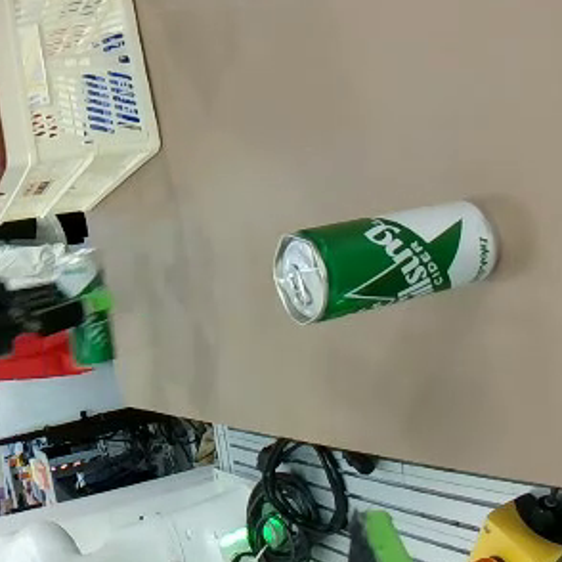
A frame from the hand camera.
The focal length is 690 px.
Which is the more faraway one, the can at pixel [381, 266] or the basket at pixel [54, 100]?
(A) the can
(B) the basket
(B) the basket
